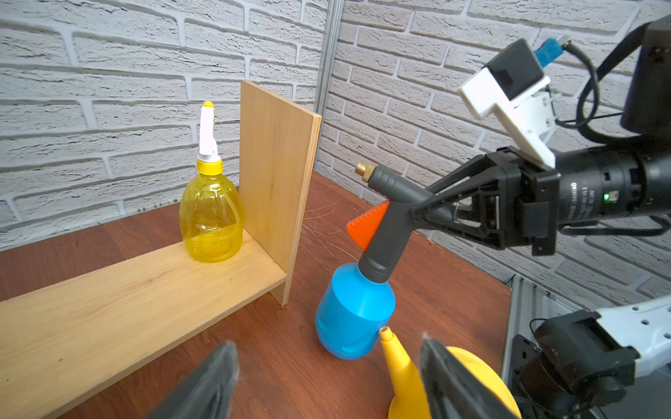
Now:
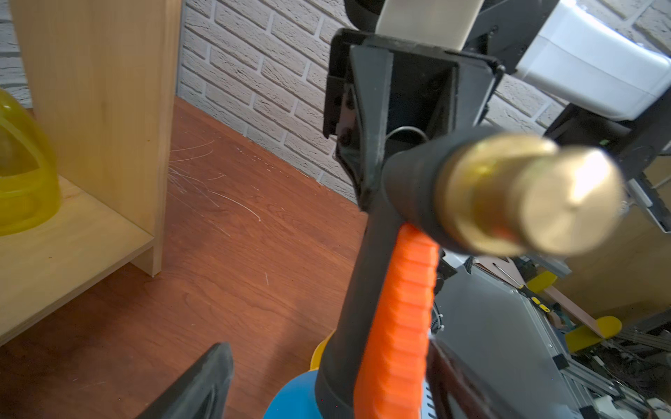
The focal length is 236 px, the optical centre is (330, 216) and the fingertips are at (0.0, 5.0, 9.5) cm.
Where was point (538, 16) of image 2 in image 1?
out of view
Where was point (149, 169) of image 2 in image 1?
[290, 226]
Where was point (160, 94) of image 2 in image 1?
[303, 174]
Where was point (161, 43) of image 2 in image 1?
[308, 146]
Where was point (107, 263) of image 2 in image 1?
[258, 288]
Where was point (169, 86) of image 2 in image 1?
[309, 170]
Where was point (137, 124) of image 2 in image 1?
[288, 195]
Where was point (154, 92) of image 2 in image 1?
[300, 174]
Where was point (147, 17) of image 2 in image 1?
[302, 132]
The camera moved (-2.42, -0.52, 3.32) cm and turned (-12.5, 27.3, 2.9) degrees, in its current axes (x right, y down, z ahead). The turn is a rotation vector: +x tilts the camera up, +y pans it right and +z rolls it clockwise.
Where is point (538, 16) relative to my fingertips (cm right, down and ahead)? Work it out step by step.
Same point in image 1: out of view, so can't triangulate
Depth ~ 17.0 cm
Right of the camera ~ 15.1 cm
Down from the camera ~ -13.5 cm
Offset = (right, down, depth) - fingertips = (15.1, -13.5, 17.0) - (0.0, 5.0, 9.5) = (15.1, -18.5, 7.5) cm
Would the fingertips close on that exact spot? no
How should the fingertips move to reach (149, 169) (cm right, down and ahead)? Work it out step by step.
Same point in image 1: (290, 226)
Lens distortion: small
Corrected for the turn = (290, 226) rotated by (12.5, -27.3, -2.9) degrees = (150, 175)
Parallax in y = 175 - 169 = 6 px, too small to triangulate
Depth ~ 22.7 cm
Right of the camera ~ -17.5 cm
Down from the camera ~ -4.2 cm
Offset = (right, down, depth) - fingertips = (-17.5, -4.2, 22.7) - (0.0, 5.0, 9.5) = (-17.5, -9.2, 13.2) cm
Would the fingertips close on that exact spot? no
